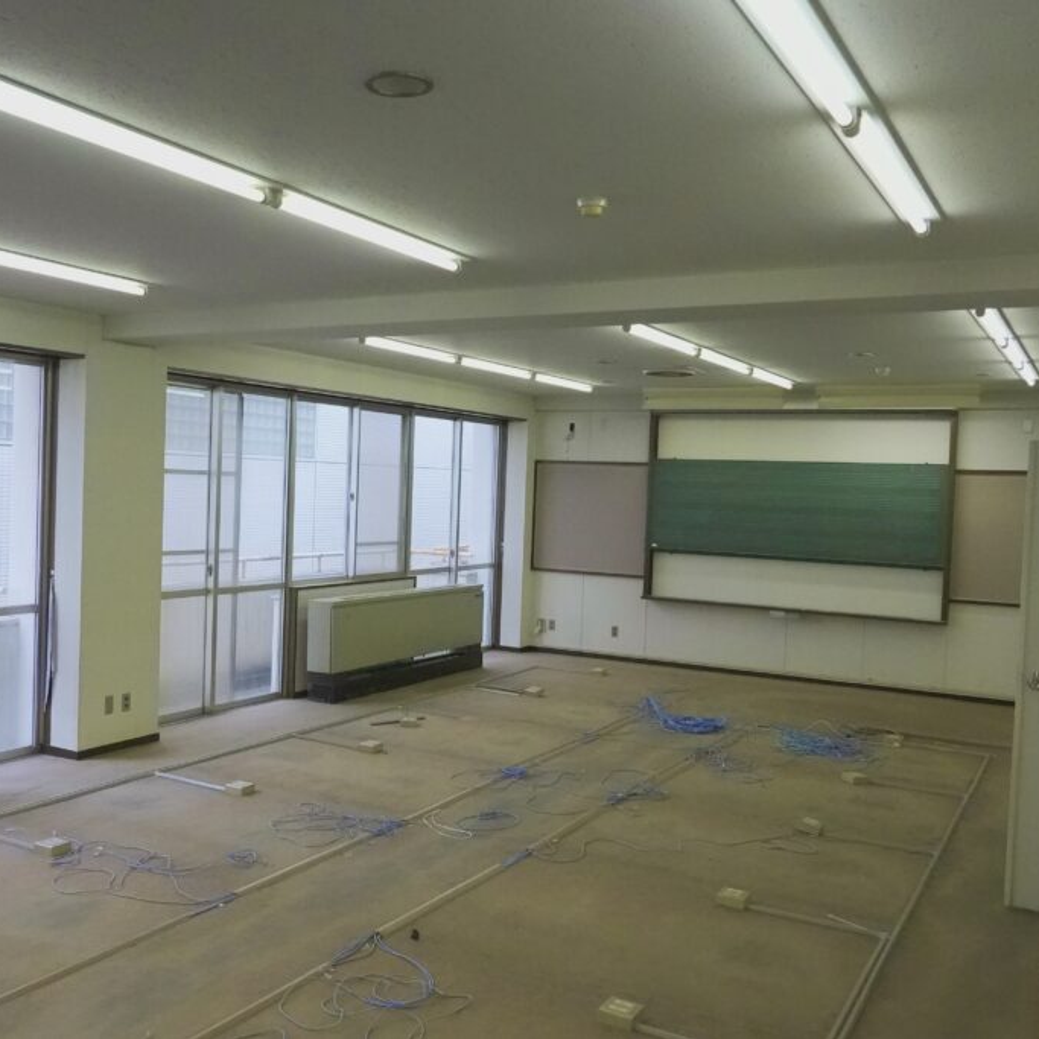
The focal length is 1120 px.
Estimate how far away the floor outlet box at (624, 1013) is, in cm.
371.2
